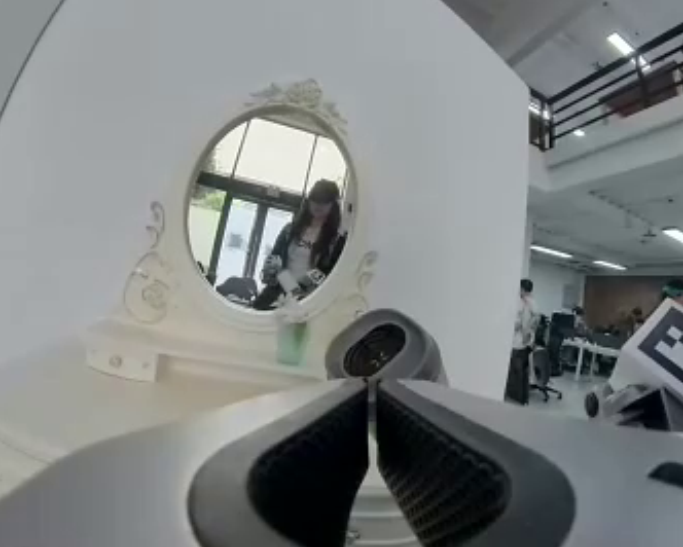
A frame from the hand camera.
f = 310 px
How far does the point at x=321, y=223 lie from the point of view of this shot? About 0.83 meters.
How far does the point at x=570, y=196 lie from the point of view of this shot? About 2.77 meters.
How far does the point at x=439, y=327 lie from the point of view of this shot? About 0.89 meters.
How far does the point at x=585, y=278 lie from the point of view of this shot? About 4.82 meters.
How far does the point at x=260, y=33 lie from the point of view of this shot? About 0.74 meters.
